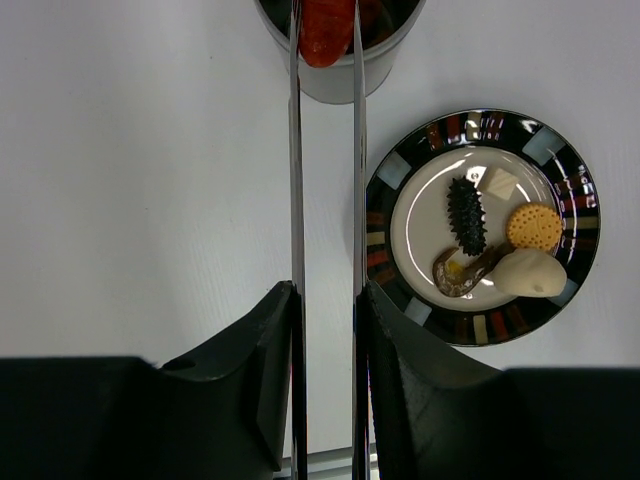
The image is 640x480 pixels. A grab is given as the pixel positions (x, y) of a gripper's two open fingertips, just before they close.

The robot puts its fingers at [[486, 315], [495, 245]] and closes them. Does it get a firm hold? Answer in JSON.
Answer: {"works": false, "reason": "slips"}

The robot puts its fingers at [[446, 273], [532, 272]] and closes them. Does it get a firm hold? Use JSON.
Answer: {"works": false, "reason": "finger_hits_object"}

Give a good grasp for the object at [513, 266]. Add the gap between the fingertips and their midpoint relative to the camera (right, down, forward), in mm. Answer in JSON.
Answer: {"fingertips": [[525, 301], [527, 235]], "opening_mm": 60, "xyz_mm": [182, 26, 352]}

